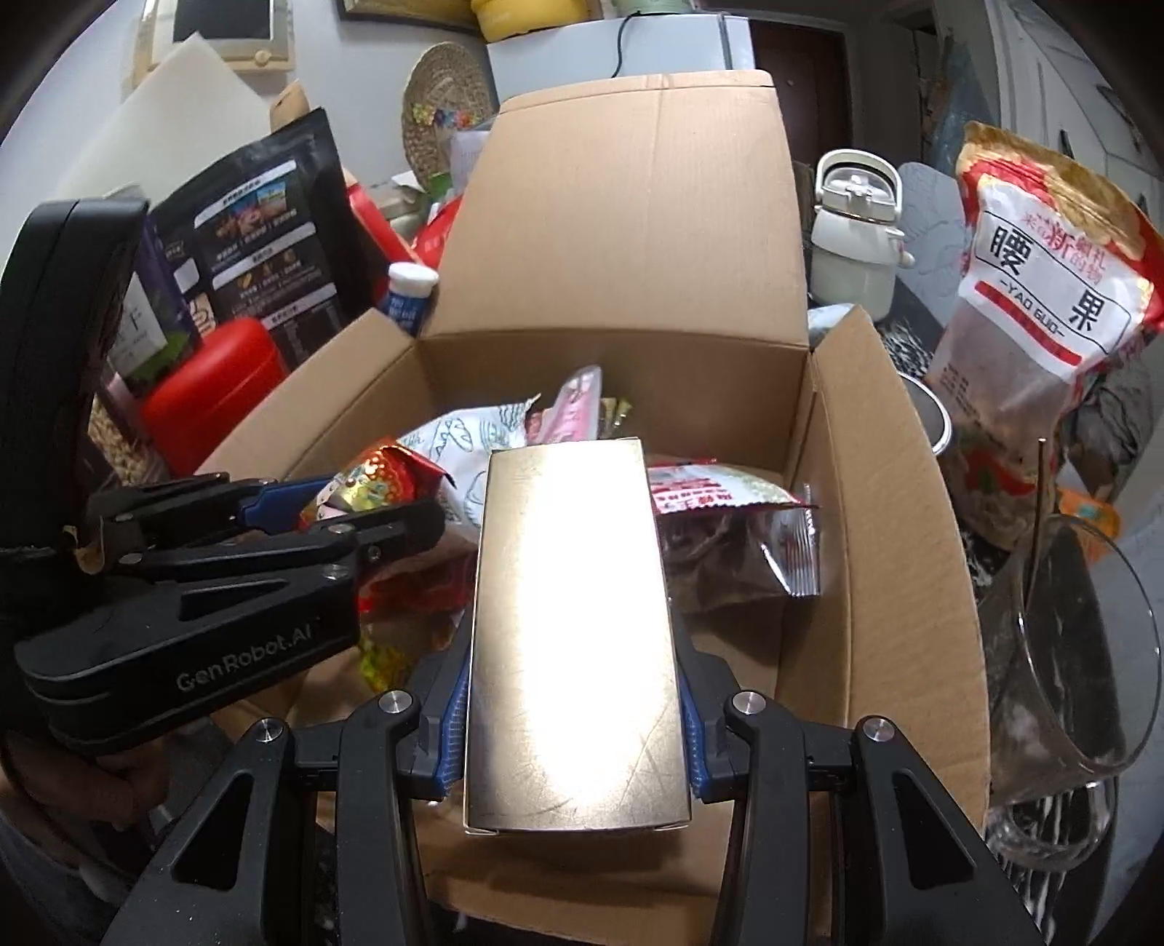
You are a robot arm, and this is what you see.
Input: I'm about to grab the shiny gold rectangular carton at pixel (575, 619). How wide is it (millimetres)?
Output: It measures about 44 millimetres.
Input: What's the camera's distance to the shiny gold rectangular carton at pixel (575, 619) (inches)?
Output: Maybe 3.8 inches.
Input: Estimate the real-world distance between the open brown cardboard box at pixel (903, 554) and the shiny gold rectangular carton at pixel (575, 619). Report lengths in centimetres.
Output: That's roughly 8.3 centimetres.
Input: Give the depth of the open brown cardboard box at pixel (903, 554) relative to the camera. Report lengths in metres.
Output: Estimated at 0.090 metres.
